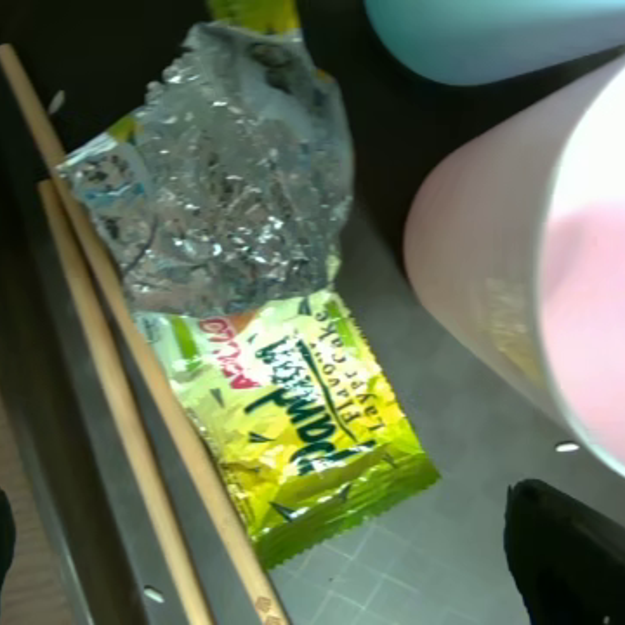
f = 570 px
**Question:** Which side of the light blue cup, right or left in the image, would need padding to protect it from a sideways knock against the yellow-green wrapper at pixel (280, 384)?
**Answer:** left

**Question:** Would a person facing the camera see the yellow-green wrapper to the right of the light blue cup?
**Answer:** yes

